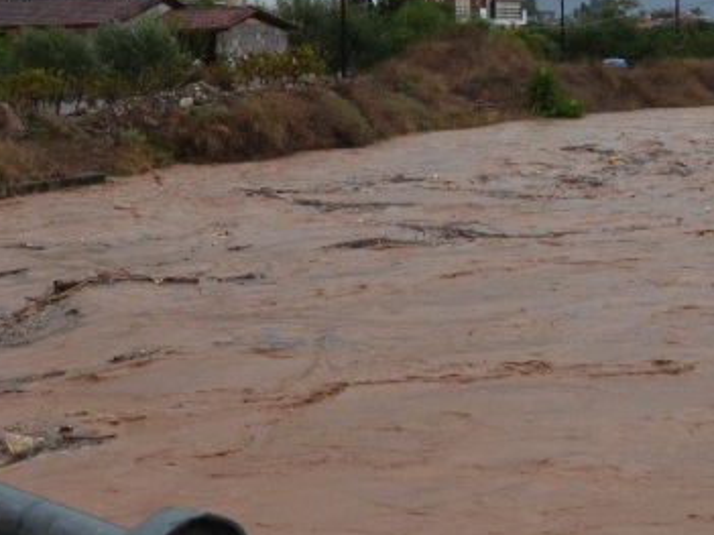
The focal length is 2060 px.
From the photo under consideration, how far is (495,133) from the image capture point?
44.1 metres

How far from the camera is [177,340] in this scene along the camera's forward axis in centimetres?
1636

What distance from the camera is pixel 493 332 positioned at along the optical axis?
16460 millimetres

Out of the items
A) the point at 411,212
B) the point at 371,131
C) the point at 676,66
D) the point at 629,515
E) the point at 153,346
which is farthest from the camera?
the point at 676,66

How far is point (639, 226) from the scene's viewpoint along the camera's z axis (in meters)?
24.8

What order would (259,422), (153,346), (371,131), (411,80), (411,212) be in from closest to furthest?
(259,422) → (153,346) → (411,212) → (371,131) → (411,80)

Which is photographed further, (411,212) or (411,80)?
(411,80)

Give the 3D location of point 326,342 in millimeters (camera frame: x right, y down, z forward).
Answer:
(-233, 588, 16118)

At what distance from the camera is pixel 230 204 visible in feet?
90.7

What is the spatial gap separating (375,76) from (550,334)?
3171cm

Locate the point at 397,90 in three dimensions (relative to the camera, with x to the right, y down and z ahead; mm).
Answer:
(918, -3919, 45928)

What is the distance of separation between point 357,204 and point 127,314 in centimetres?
1016

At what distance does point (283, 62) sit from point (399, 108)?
337cm

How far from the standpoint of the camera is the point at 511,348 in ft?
51.2

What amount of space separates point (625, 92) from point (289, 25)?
457 inches

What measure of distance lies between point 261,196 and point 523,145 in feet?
40.5

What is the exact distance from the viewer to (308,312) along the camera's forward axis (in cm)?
1784

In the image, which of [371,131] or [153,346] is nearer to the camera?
[153,346]

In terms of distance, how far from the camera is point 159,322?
17344 millimetres

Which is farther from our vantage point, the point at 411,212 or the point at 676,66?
the point at 676,66

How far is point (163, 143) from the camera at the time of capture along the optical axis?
33.4m

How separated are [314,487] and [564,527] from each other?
1.64 m

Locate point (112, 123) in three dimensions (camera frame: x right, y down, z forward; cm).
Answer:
(-383, -227, 3310)
